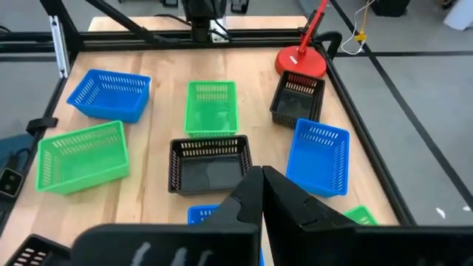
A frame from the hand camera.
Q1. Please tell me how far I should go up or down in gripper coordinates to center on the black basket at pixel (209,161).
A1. down: 6.9 in

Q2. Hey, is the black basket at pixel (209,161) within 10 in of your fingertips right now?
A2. no

